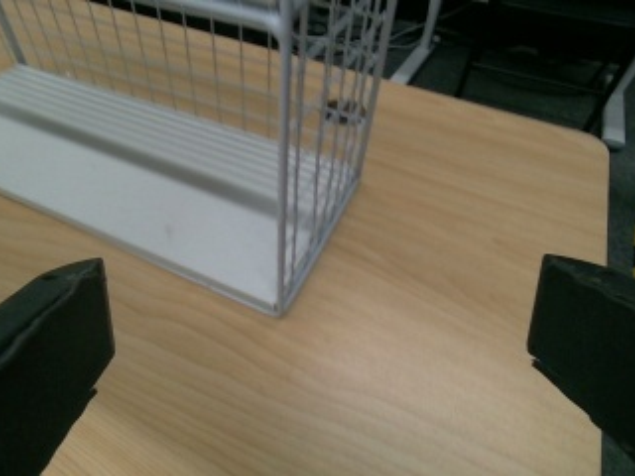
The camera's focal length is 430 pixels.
Distance from camera to point (497,70): does it exceed 100 cm? Write 1 for yes and 0 for no. -> 1
How much distance lies between point (20,94) and point (497,70), point to point in cm? No need to be exact. -> roughly 183 cm
Would you say point (409,330) sits under 12 cm away from the camera? Write 1 for yes and 0 for no. -> 0
